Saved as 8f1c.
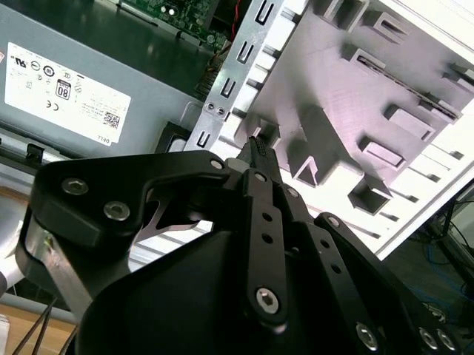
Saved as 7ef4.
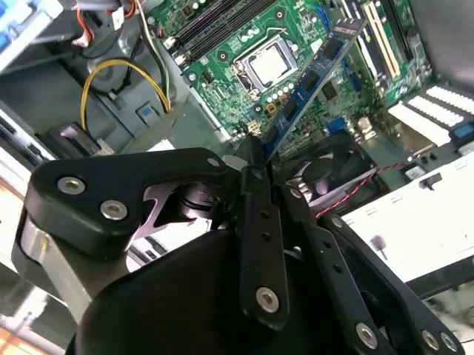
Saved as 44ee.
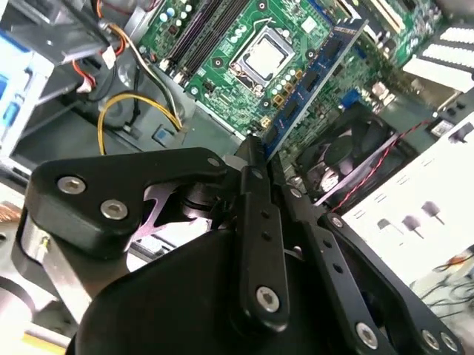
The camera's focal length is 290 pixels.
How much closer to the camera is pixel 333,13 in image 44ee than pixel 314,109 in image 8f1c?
65 mm
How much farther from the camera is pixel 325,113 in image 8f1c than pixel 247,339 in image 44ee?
273 mm
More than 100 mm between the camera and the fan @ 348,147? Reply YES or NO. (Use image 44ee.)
YES
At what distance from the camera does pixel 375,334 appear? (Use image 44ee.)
about 67 mm
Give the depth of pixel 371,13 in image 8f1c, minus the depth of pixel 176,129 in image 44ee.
-74 mm
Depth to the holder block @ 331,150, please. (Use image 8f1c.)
about 247 mm
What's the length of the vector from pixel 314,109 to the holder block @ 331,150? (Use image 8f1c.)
about 113 mm
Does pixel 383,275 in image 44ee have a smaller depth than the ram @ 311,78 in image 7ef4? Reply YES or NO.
YES
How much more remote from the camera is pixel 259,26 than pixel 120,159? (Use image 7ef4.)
about 228 mm
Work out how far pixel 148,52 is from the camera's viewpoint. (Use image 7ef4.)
about 339 mm
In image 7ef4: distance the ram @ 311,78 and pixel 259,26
about 208 mm
